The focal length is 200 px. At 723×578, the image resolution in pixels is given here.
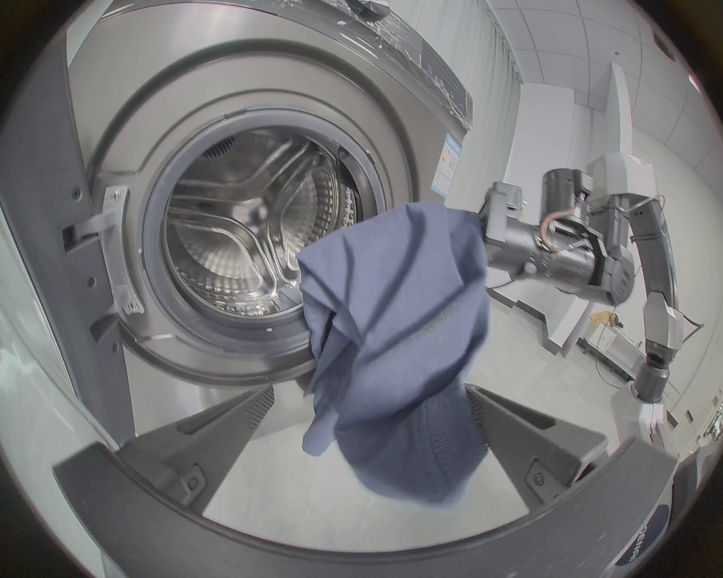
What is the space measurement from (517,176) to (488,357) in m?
2.136

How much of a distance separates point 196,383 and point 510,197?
0.452 metres

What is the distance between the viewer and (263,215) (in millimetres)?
426

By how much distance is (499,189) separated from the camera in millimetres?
163

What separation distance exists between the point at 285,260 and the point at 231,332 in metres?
0.314

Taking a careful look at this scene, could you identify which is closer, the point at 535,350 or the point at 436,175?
the point at 436,175

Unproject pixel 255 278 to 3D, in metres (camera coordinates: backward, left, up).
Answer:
(-0.500, 0.292, 0.026)

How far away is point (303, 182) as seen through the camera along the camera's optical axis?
459 mm

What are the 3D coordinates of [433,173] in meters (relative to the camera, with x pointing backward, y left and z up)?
(-0.299, -0.128, 0.202)

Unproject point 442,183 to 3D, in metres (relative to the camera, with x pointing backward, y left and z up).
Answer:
(-0.327, -0.155, 0.199)

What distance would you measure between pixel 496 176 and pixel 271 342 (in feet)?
8.020

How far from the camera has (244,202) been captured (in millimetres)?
385

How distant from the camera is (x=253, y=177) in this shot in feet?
1.219

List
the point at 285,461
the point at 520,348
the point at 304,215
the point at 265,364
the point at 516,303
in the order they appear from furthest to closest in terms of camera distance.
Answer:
the point at 516,303, the point at 520,348, the point at 304,215, the point at 285,461, the point at 265,364

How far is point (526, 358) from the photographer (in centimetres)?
103.2

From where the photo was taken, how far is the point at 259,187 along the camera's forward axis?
0.389 meters

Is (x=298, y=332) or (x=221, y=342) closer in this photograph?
(x=221, y=342)

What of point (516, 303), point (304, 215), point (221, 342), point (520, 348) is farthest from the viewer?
point (516, 303)

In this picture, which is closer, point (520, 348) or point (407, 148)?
point (407, 148)

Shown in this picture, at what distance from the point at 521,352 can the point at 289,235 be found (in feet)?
5.126

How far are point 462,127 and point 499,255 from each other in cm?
30.6

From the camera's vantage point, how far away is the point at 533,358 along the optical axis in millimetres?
1054

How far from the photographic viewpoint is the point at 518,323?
5.223 feet
